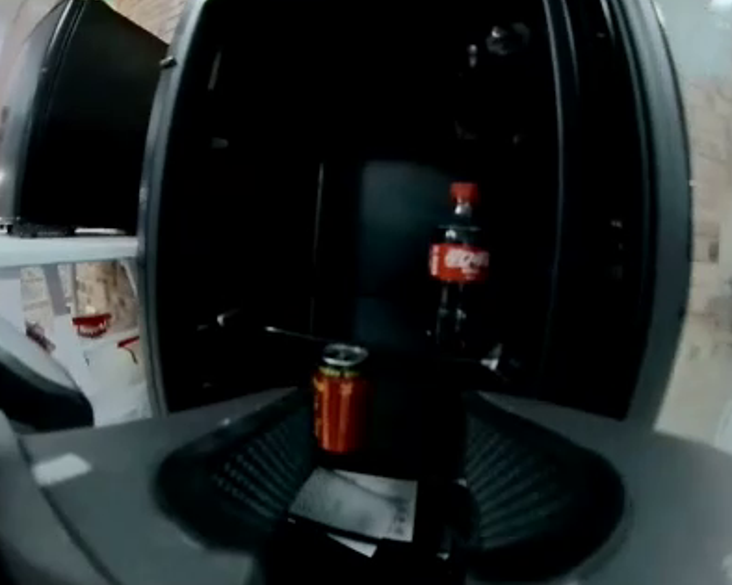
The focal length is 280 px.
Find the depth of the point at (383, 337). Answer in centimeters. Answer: It's 50.0 cm away.
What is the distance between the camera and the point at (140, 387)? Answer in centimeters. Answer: That's 42.2 cm.
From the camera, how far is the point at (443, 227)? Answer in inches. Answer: Its depth is about 10.0 in.
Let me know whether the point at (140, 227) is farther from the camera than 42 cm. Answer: No
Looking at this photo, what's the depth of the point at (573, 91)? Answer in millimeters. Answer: 115 mm.
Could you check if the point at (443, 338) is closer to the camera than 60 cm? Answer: Yes
